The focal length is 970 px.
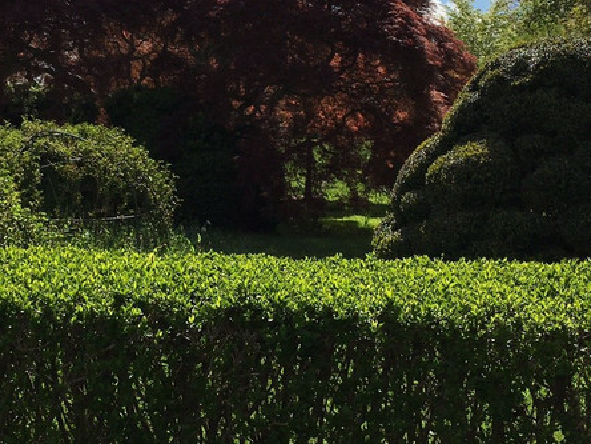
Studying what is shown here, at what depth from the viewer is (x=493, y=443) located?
117 inches

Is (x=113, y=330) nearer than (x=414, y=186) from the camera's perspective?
Yes

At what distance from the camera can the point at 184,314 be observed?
289 cm

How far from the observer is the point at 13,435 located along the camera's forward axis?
2881mm

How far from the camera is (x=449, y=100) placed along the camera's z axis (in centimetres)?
1418

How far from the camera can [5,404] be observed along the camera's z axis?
2.87 meters

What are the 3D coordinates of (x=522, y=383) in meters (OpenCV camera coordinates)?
(0.65, 0.46, 2.98)

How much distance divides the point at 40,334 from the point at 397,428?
108 cm

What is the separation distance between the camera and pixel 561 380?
2988 mm

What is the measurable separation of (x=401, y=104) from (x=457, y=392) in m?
11.2

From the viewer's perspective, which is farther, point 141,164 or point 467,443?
point 141,164

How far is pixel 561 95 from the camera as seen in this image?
27.3 ft

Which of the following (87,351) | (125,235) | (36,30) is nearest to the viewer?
(87,351)

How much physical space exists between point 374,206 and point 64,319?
1648 centimetres

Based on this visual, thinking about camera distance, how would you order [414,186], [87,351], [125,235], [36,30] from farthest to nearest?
[36,30] → [125,235] → [414,186] → [87,351]

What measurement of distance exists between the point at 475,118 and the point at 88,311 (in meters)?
6.21

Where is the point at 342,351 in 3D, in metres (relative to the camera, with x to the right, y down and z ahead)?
(0.13, 0.38, 2.96)

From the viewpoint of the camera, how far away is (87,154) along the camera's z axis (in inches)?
410

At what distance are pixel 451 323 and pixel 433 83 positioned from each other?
11.2m

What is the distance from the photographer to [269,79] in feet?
45.5

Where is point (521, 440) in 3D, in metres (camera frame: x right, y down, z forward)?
(0.64, 0.62, 2.97)

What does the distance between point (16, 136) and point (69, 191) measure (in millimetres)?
843

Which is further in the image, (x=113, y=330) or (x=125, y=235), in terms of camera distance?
(x=125, y=235)
